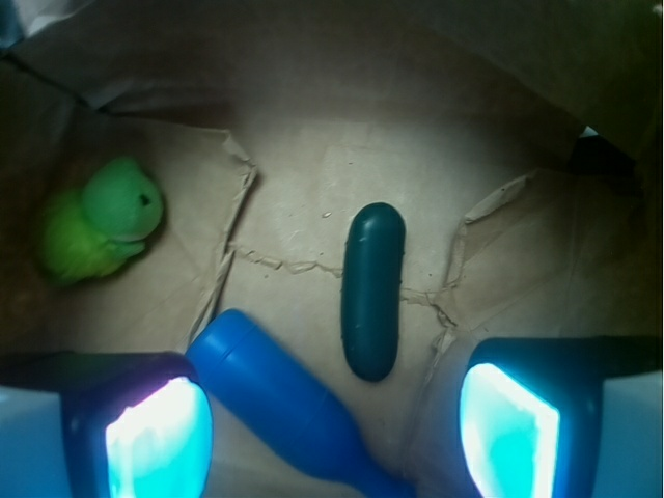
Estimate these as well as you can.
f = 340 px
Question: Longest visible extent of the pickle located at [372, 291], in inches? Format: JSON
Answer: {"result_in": 2.8}

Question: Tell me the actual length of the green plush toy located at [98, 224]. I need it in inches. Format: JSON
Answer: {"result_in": 2.4}

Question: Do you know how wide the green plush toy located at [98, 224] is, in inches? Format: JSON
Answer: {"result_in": 1.5}

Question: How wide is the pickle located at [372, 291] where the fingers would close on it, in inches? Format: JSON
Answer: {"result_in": 0.9}

